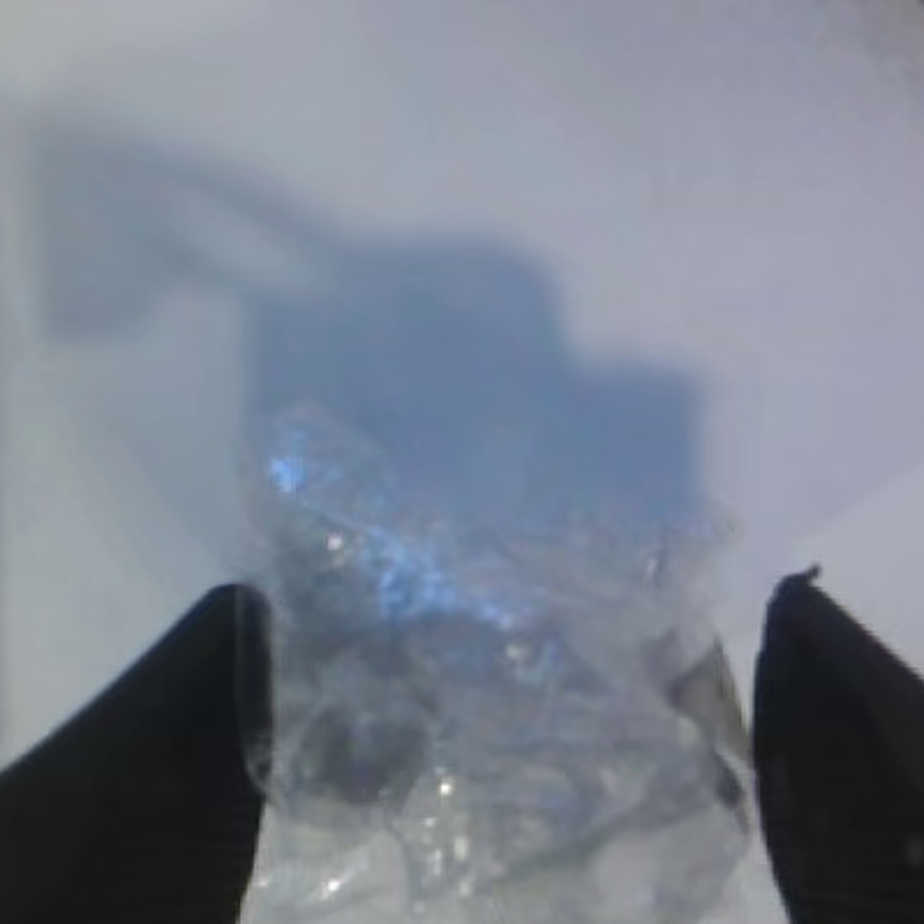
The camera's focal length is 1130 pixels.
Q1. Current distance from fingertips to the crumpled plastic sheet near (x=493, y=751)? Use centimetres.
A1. Approx. 0.9 cm

